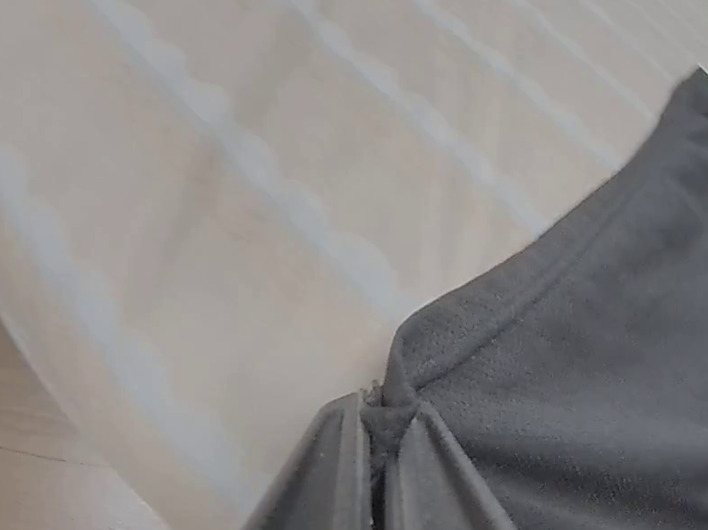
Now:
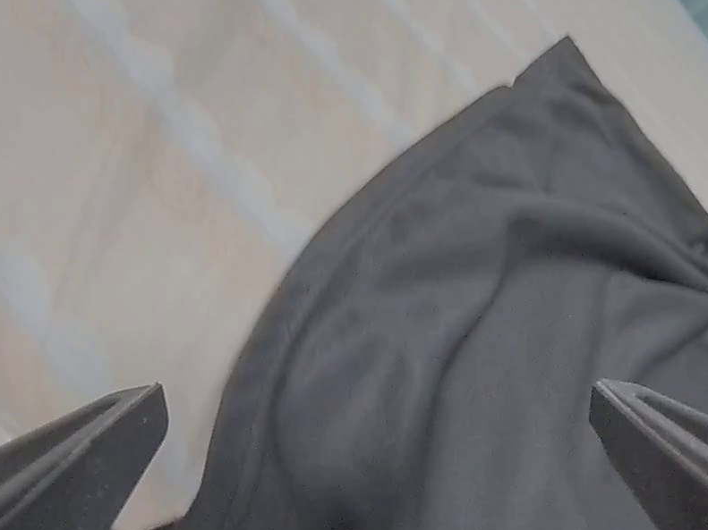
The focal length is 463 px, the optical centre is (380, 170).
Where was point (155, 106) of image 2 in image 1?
[215, 140]
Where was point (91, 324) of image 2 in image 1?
[148, 338]
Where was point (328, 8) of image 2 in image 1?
[386, 39]
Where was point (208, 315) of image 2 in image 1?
[260, 333]
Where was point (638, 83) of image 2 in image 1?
out of view
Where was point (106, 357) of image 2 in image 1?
[161, 369]
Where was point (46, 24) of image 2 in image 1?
[117, 74]
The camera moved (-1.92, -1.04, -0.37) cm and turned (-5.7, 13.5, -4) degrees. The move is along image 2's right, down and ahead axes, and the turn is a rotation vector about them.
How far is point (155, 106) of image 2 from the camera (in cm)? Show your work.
Match in image 1: (215, 140)
Lens distortion: too large to triangulate
Estimated depth ≈ 14.8 cm
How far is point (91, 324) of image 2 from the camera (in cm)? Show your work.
Match in image 1: (148, 338)
Lens distortion: too large to triangulate
Estimated depth ≈ 11.2 cm
